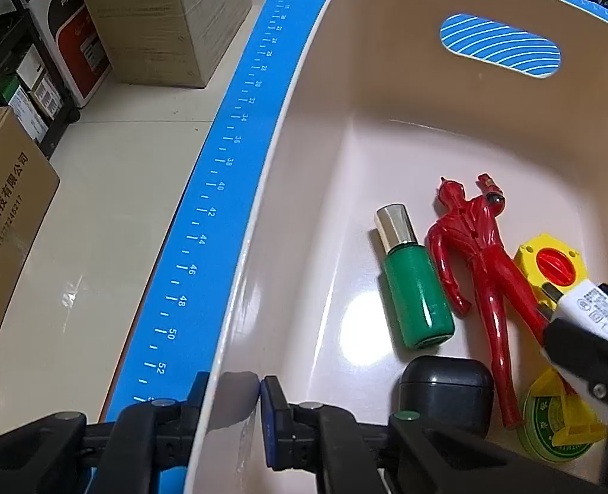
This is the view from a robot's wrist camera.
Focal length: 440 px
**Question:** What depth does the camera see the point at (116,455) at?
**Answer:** Approximately 69mm.

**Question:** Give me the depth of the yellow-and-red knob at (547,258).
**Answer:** The depth is 213mm.

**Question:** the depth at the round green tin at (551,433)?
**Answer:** Close to 166mm.

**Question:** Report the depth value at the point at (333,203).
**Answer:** About 244mm from the camera.

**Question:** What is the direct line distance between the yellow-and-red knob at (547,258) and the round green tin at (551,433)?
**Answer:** ~92mm

